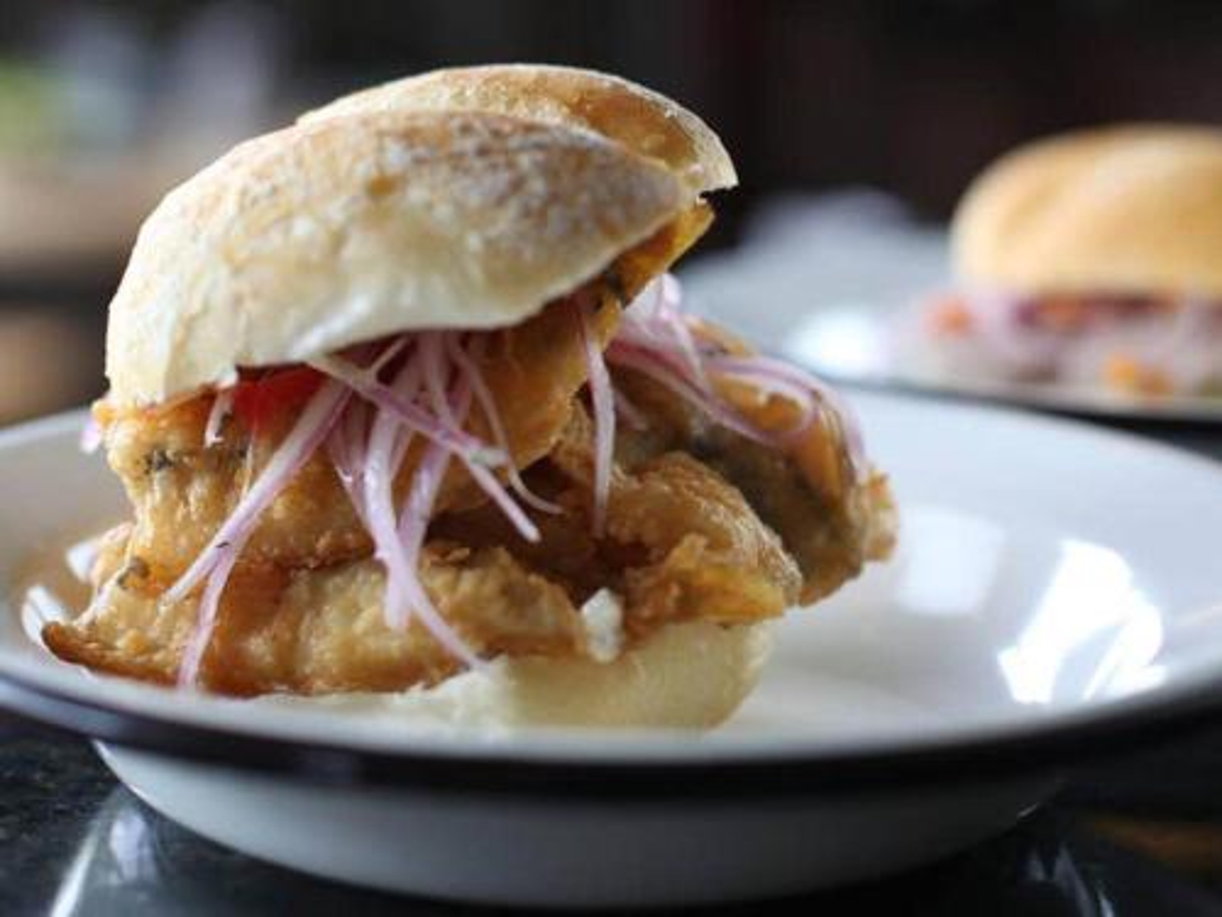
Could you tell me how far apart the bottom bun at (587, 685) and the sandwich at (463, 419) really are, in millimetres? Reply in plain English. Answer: Going straight from the bottom bun at (587, 685) to the sandwich at (463, 419) covers 46 millimetres.
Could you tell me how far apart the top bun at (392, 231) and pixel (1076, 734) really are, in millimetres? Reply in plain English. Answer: Going straight from the top bun at (392, 231) to pixel (1076, 734) covers 124 millimetres.
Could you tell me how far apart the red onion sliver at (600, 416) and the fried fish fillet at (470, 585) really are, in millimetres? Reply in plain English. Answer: Going straight from the red onion sliver at (600, 416) to the fried fish fillet at (470, 585) covers 41 millimetres.
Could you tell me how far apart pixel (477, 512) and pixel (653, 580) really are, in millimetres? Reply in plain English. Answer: Going straight from pixel (477, 512) to pixel (653, 580) covers 31 millimetres.
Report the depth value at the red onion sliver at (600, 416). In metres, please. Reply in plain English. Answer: From the viewpoint of this photo, the red onion sliver at (600, 416) is 0.52 metres away.
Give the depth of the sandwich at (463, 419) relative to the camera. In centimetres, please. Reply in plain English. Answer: From where the picture was taken, the sandwich at (463, 419) is about 50 centimetres away.
